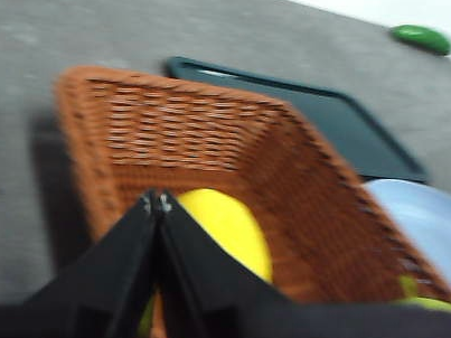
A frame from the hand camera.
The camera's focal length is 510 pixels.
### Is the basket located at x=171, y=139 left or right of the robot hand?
right

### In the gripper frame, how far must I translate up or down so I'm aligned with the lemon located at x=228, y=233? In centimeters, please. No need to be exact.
down: 7 centimetres

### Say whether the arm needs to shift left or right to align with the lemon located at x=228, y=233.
right

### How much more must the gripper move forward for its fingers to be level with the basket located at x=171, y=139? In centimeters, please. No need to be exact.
21 centimetres

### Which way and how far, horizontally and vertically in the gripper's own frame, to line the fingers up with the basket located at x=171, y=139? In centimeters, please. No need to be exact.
right: 1 centimetre, down: 7 centimetres

